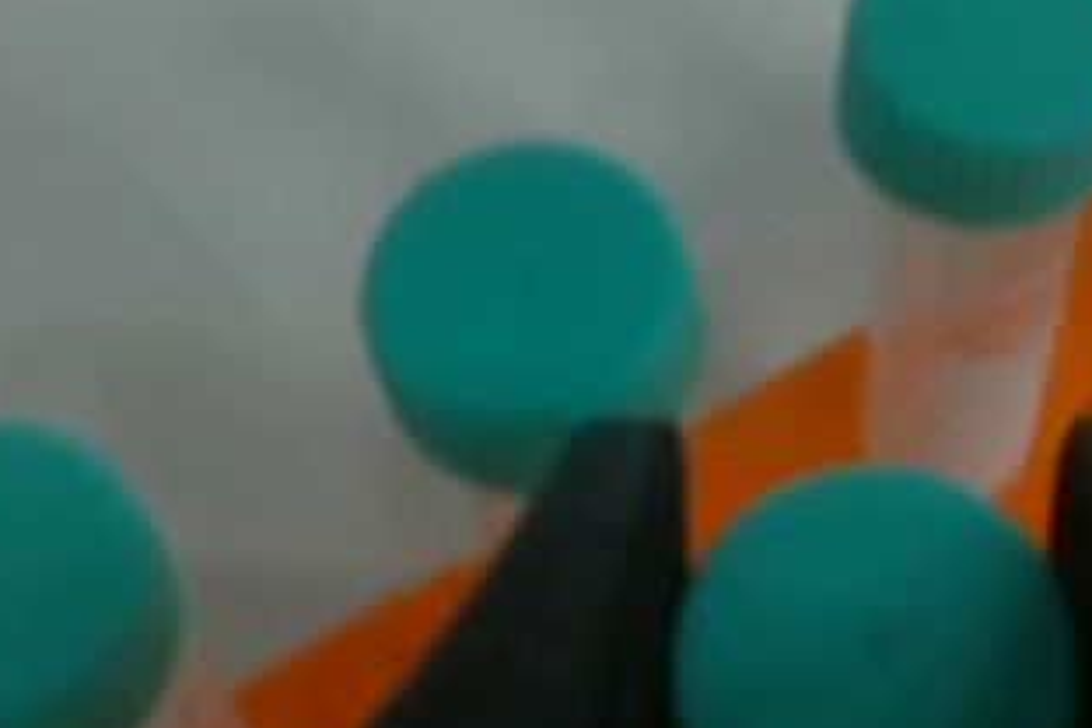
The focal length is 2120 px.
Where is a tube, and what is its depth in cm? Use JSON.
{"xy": [876, 673], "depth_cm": 10.3}
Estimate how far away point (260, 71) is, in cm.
28.1
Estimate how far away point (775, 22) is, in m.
0.288
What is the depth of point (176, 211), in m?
0.270
